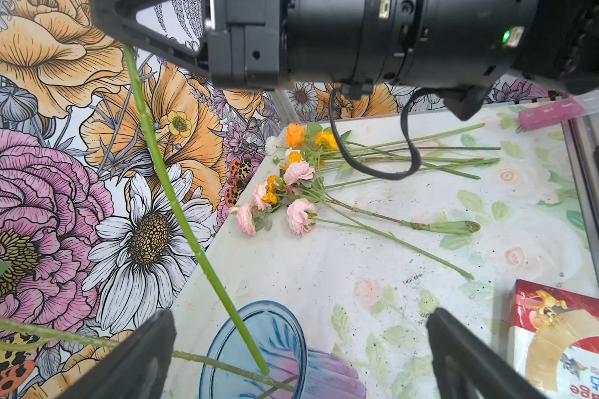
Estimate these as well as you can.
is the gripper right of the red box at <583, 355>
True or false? false
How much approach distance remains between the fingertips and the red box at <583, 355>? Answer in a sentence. Along where the gripper points, the separation between its tips and the red box at <583, 355> is 98 mm.
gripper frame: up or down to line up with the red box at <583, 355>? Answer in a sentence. To aim directly at the red box at <583, 355>, the end effector must shift, in its own frame, down.
